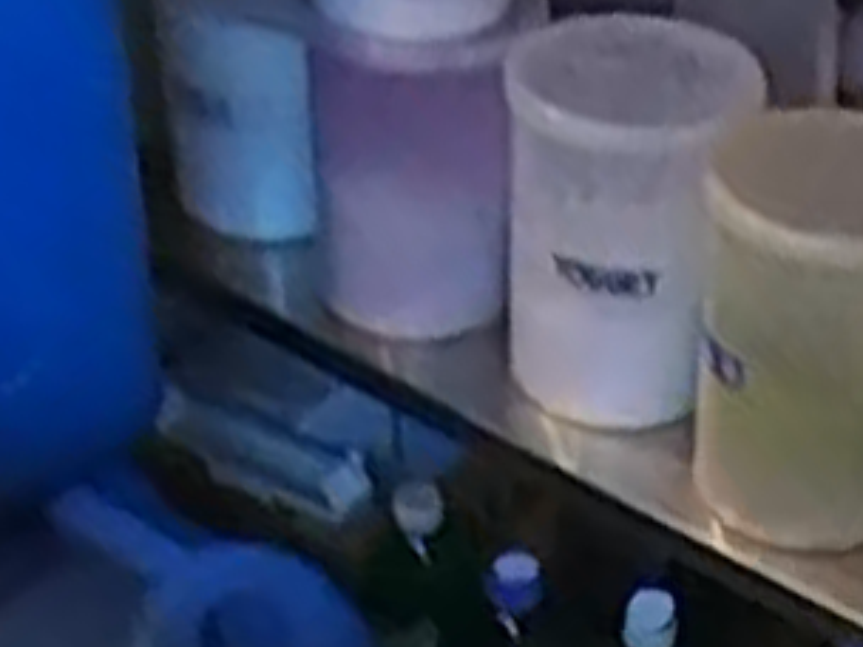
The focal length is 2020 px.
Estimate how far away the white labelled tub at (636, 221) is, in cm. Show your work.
Endpoints: (633, 13), (633, 429)
Physical size ≈ 22.6 cm
Size in the image = 429 - 13 = 416 px
Distance = focal length * physical size / size in the image = 2020 * 22.6 / 416 = 109.7 cm
